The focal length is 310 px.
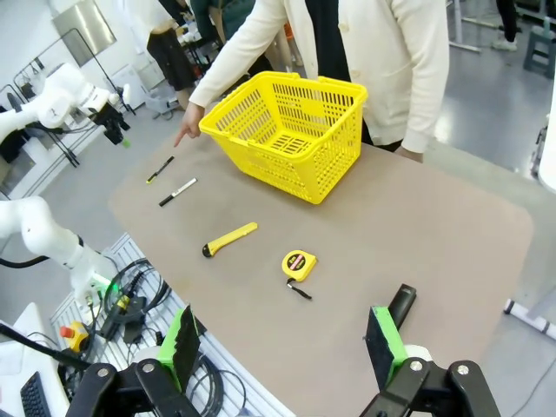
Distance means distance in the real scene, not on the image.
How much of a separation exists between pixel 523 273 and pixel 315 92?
136.8cm

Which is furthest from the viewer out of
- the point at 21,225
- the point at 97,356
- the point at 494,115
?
the point at 494,115

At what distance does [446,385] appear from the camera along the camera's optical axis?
0.305 ft

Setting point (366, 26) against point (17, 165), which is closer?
point (366, 26)

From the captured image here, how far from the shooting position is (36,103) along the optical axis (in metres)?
0.645

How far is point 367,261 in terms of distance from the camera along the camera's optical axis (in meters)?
0.601

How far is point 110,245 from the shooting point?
232.0cm

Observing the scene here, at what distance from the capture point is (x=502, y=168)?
162.4 centimetres

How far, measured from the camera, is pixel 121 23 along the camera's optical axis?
3.433 meters

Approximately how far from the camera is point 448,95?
2.172 meters

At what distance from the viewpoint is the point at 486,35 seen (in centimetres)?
261.9

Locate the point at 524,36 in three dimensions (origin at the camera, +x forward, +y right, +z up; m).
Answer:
(2.430, 2.886, 2.109)

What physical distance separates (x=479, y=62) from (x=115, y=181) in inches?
149.40

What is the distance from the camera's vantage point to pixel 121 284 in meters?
0.952

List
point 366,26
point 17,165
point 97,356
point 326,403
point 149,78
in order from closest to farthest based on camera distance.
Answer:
point 326,403 < point 366,26 < point 97,356 < point 17,165 < point 149,78

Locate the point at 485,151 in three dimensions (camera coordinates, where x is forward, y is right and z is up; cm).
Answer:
(173.9, 136.0, 42.1)

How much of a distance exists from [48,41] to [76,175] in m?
1.900

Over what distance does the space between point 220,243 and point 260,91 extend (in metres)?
0.433

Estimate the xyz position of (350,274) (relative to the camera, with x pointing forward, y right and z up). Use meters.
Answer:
(0.596, 0.140, -0.113)

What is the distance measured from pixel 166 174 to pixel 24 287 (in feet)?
9.317

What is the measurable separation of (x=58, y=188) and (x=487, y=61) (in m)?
5.138

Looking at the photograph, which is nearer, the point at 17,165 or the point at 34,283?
the point at 34,283
